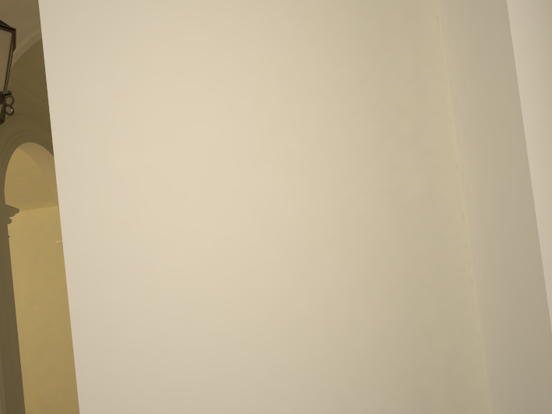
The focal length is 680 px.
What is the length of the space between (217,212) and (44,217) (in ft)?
66.0

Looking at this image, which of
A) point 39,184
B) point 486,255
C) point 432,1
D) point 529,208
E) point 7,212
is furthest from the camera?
point 39,184

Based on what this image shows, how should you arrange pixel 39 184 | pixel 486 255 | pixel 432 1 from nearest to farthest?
pixel 486 255
pixel 432 1
pixel 39 184

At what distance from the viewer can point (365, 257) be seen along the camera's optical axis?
0.90 meters

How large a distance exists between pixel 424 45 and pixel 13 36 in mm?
4073

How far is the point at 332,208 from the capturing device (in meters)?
0.92

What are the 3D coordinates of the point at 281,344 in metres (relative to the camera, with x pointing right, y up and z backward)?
(0.01, -0.18, -0.89)

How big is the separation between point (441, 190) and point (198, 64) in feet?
1.23

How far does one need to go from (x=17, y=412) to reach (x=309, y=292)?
8.83 metres

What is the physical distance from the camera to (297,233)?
3.02 ft

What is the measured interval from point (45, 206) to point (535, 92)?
20.5 metres

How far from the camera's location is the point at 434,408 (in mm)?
850

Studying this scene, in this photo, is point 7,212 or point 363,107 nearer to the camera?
point 363,107

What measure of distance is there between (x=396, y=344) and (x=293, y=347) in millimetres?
134

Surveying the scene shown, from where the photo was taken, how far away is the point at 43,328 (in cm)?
1930

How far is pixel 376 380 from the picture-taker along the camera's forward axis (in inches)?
34.1

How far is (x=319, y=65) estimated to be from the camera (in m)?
0.96

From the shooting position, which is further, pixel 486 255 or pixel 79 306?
pixel 79 306

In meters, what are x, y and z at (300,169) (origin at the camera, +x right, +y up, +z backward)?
(0.03, 0.05, -0.94)

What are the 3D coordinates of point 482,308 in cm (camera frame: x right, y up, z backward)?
(25, -12, -82)

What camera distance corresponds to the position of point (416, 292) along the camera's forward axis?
882 millimetres

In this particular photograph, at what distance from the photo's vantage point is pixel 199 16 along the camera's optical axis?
1.00 meters

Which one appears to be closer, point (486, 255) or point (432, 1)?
point (486, 255)
